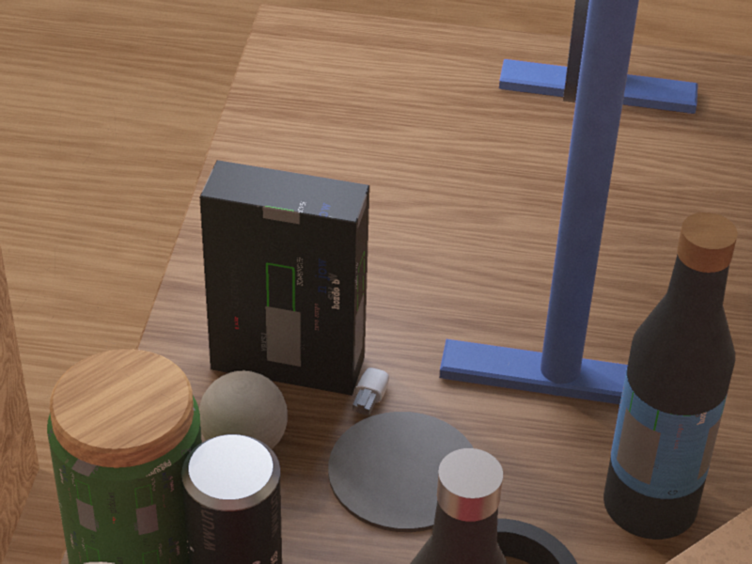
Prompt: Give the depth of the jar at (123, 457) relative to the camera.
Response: 0.893 m

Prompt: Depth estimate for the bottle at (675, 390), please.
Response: 0.951 m

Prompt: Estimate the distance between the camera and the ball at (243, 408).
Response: 1.043 m

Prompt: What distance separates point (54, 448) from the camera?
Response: 0.915 m

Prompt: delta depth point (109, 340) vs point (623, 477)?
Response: 1.103 m

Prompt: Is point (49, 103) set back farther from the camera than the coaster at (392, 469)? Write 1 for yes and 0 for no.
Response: 1

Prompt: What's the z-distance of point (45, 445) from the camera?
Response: 1.996 m

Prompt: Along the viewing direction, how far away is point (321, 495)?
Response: 1.061 m

